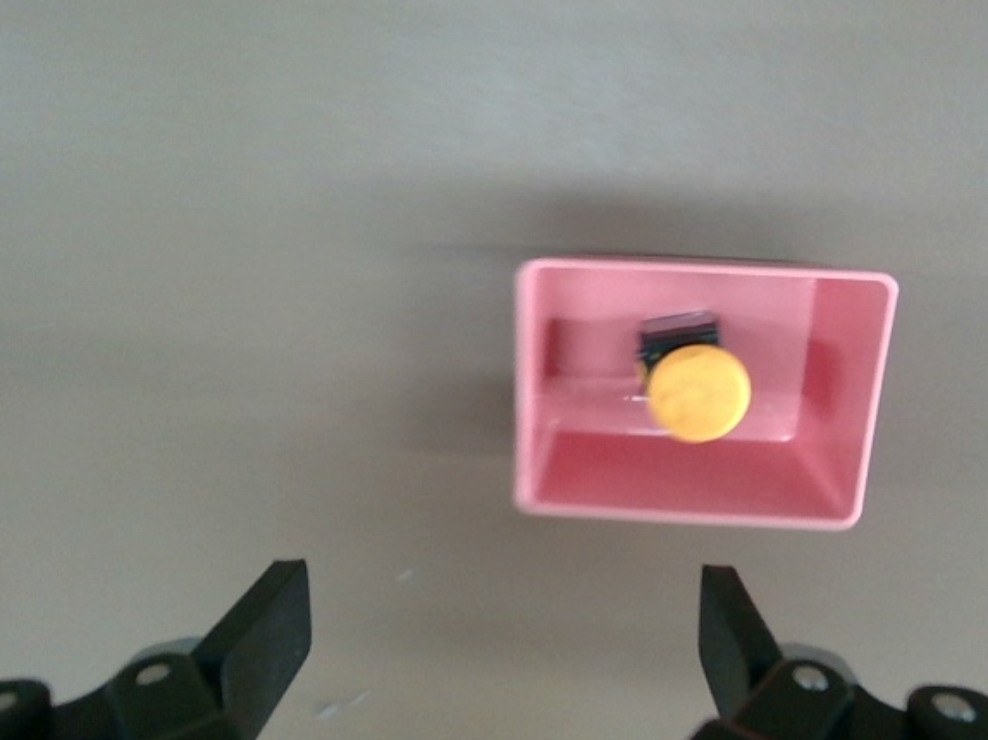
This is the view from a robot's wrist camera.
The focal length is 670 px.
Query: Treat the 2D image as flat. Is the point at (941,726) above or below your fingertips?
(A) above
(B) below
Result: B
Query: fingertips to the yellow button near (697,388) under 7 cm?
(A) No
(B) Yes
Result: A
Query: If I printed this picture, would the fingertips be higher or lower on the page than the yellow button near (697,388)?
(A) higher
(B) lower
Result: B
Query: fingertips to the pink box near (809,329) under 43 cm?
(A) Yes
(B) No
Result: A
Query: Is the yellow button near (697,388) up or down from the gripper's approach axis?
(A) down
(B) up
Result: B
